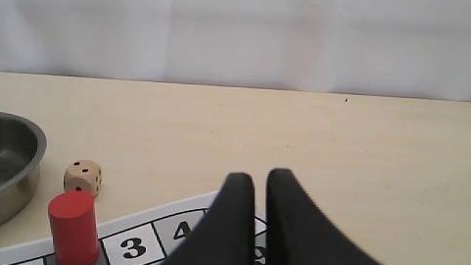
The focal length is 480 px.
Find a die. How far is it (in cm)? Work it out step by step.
Pixel: (84, 177)
Opposite edges: (65, 173), (101, 180)
Span in the image = √((101 − 65)² + (180 − 173)²) = 37 px
Physical span ≈ 3.4 cm
Depth = focal length × physical span ÷ span in the image = 480 × 3.4 ÷ 37 = 44.1 cm
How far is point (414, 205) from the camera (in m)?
0.492
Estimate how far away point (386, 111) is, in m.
0.689
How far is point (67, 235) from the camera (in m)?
0.372
